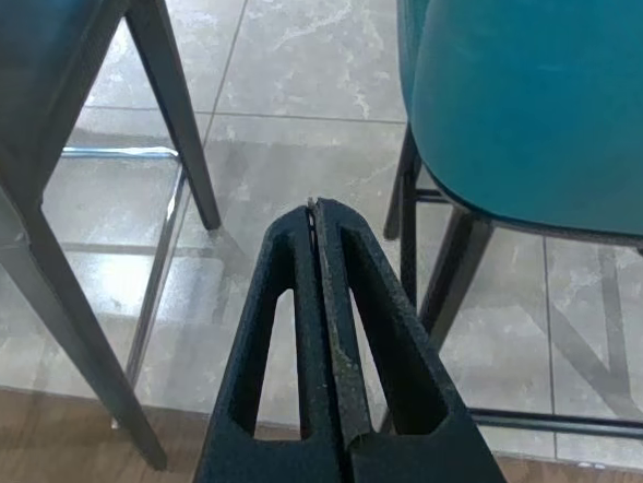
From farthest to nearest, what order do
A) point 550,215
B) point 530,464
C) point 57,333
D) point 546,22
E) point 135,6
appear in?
1. point 530,464
2. point 135,6
3. point 57,333
4. point 550,215
5. point 546,22

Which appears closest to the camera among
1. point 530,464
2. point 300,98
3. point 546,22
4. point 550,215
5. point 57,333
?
point 546,22

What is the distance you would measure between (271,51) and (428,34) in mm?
1026

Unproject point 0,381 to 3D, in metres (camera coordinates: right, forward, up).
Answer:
(-0.486, 1.023, -0.212)

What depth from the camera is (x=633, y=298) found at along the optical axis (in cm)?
106.8

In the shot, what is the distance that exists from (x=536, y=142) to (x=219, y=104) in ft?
3.196

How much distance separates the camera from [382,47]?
1.390m

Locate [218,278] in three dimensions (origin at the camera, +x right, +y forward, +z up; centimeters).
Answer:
(-16.5, 111.2, -5.7)

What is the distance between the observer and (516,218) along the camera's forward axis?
0.511m

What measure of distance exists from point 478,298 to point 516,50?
75.4 centimetres

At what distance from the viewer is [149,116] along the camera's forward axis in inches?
51.81

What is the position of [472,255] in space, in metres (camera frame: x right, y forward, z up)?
(0.128, 0.620, -0.011)

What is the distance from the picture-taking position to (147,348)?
104.9 cm

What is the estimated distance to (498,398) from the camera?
3.242 feet

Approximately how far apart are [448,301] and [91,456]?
1.917 ft

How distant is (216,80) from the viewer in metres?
1.360

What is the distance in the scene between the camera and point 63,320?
0.630 m

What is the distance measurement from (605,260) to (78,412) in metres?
0.820

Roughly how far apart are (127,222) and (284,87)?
400mm

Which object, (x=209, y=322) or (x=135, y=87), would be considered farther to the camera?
(x=135, y=87)

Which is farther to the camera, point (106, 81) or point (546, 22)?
point (106, 81)

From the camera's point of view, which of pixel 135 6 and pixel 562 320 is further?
pixel 562 320

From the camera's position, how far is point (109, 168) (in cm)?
124.7
